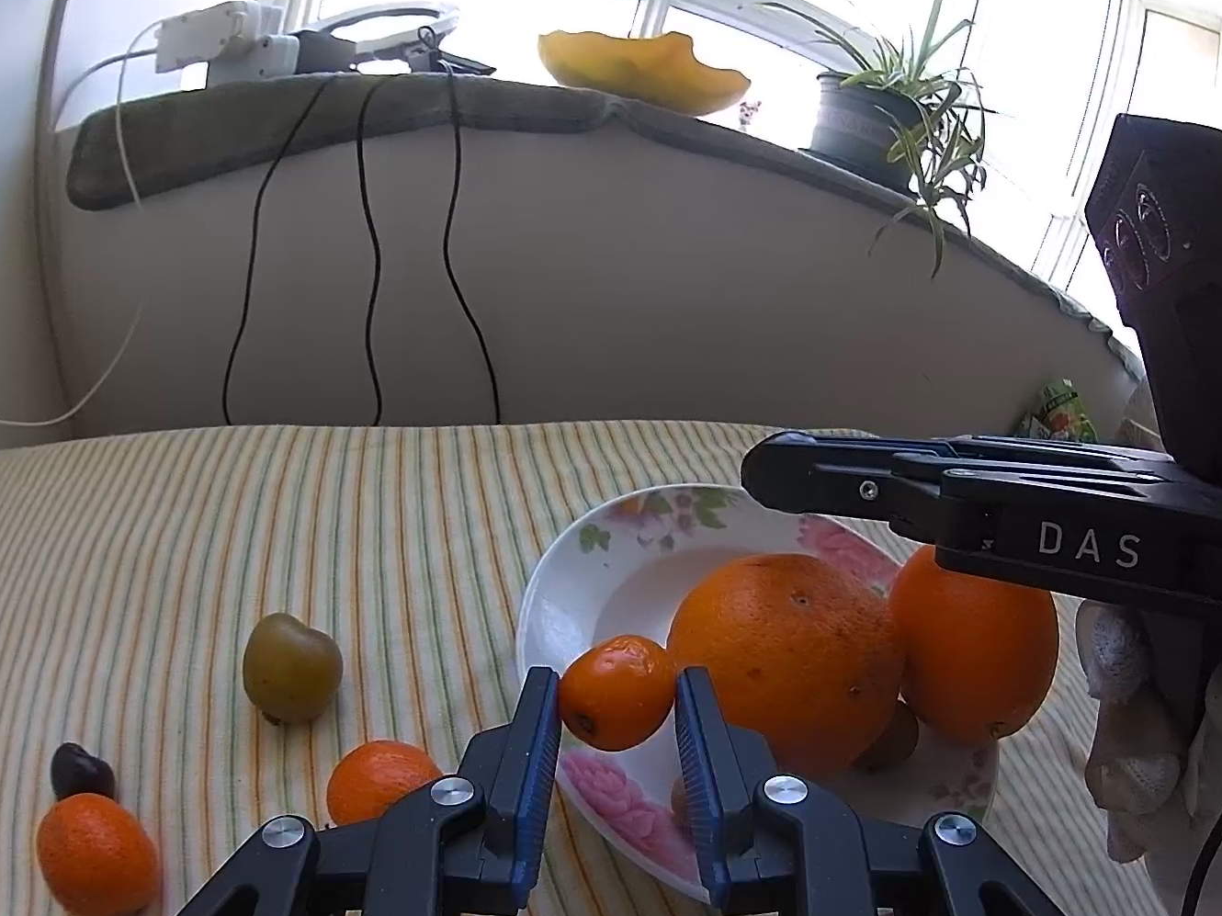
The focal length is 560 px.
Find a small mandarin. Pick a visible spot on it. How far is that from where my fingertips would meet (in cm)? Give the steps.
Where the fingertips would meet: pixel (617, 683), depth ≈ 13.1 cm
Small mandarin: pixel (616, 692), depth ≈ 10.8 cm
Forward = object depth − fingertip depth = 10.8 − 13.1 = -2.3 cm
Right of the fingertips ≈ 0.0 cm
Down from the fingertips ≈ -0.4 cm
Straight-line distance = √(forward² + right² + down²) = √((-2.3)² + 0.0² + (-0.4)²) = 2.3 cm
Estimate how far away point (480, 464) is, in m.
0.27
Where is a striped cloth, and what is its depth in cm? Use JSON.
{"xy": [280, 515], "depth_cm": 20.9}
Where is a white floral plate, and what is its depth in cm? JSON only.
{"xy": [619, 533], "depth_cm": 20.9}
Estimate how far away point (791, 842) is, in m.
0.07
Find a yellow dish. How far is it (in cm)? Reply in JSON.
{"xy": [644, 75], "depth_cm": 31.4}
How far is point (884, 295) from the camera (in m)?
0.49
